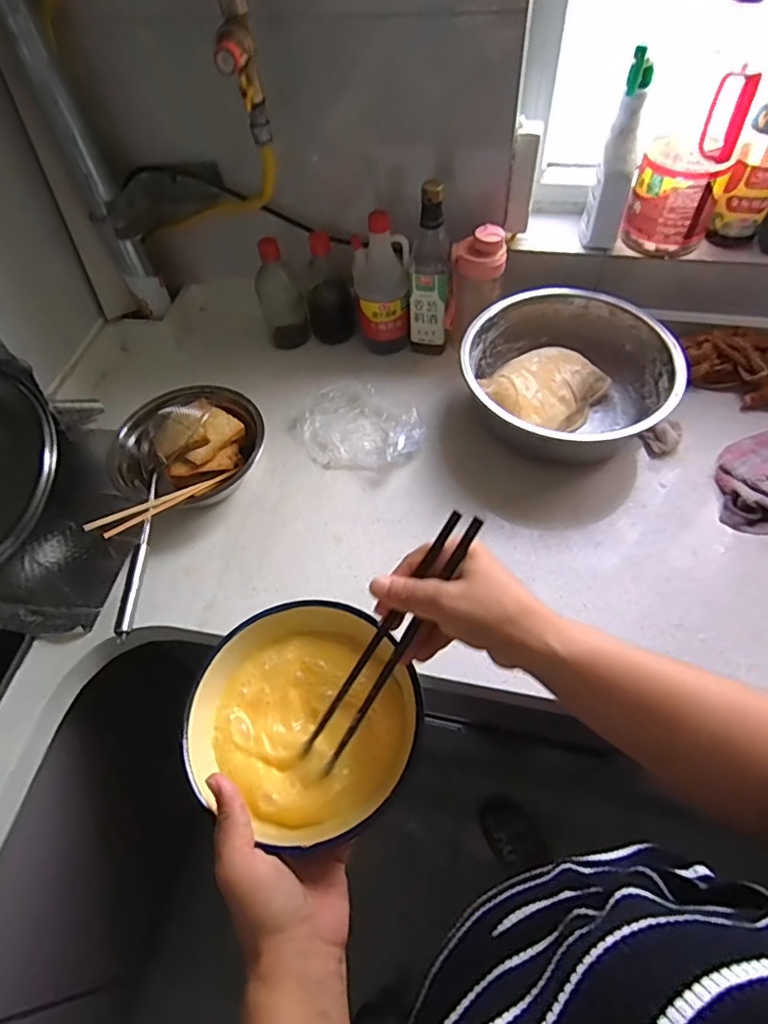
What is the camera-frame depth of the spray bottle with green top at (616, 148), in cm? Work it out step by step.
Edge pixels: (646, 47), (594, 250)
Real size across the view ~ 28.6 cm
Size in pixels = sqrt((646 - 594)**2 + (250 - 47)**2) = 210 px
Focal length ~ 560 px
Depth = focal length * real size / size in pixels = 560 * 28.6 / 210 = 76.3 cm
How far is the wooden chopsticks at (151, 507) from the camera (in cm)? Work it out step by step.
Edge pixels: (83, 530), (235, 472)
Real size across the view ~ 21.2 cm
Size in pixels = sqrt((235 - 83)**2 + (530 - 472)**2) = 163 px
Depth = focal length * real size / size in pixels = 560 * 21.2 / 163 = 72.8 cm
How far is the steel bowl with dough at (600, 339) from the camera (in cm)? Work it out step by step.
Edge pixels: (461, 375), (689, 375)
Real size across the view ~ 33.7 cm
Size in pixels = 689 - 461 = 228 px
Depth = focal length * real size / size in pixels = 560 * 33.7 / 228 = 82.8 cm
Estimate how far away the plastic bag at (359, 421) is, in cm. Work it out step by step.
Edge pixels: (293, 426), (424, 427)
Real size across the view ~ 19.9 cm
Size in pixels = sqrt((424 - 293)**2 + (427 - 426)**2) = 131 px
Depth = focal length * real size / size in pixels = 560 * 19.9 / 131 = 85.1 cm
